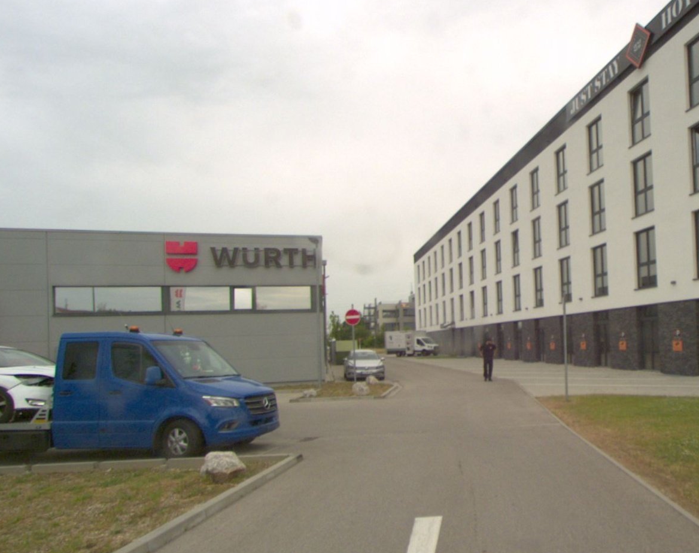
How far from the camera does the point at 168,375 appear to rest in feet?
33.6

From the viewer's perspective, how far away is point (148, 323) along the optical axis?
25.5 m

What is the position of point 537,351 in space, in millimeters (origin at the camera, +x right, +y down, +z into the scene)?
(12263, 4814, 33391)

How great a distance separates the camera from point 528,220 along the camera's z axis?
1379 inches

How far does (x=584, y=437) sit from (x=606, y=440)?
1.97 feet

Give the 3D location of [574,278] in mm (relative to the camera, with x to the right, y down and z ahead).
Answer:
(12328, -1, 27839)

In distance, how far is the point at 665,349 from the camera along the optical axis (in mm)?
19195

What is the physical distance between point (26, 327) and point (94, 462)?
15.5 meters

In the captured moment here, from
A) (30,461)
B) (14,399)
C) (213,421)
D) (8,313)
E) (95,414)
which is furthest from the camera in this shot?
(8,313)

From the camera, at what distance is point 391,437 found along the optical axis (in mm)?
11375

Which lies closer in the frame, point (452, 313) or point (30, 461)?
point (30, 461)

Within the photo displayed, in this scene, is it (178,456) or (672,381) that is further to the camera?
(672,381)

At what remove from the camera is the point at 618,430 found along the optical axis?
9088 millimetres

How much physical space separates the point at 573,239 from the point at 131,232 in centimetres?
2063

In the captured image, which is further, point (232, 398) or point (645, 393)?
point (645, 393)

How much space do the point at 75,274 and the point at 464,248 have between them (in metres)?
35.0

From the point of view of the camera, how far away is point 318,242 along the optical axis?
21718 mm

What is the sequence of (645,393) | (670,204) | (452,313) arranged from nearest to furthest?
(645,393) → (670,204) → (452,313)

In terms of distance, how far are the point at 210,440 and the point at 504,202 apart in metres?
34.6

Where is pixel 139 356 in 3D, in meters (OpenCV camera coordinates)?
(-3.27, 1.39, 10.43)

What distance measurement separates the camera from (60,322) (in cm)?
2537

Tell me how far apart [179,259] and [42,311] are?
5185mm

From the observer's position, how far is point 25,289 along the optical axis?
25494 millimetres
